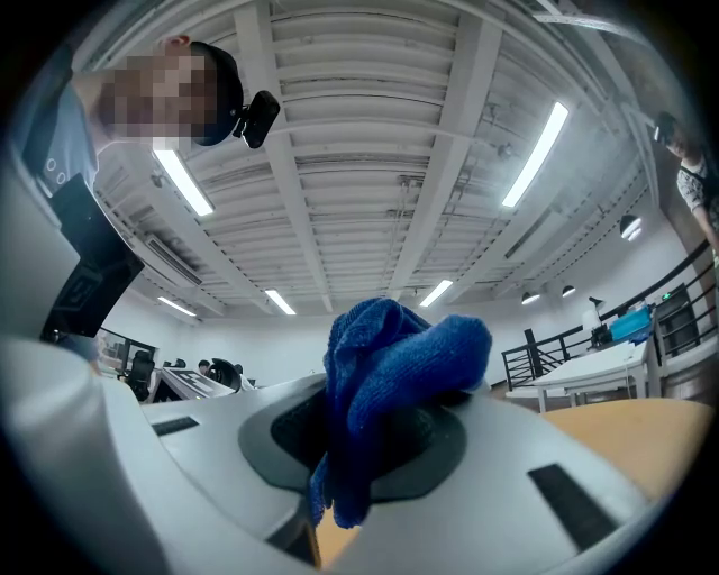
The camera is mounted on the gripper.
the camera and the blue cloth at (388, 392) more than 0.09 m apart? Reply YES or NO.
NO

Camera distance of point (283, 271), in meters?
Estimated at 3.106 m.

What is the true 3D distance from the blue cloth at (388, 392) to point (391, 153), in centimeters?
It's about 195.9 cm.

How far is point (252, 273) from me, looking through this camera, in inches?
It's 121.1 in away.

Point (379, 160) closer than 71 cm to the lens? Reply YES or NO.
NO

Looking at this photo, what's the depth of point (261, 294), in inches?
Point (261, 294) sits about 147.0 in away.

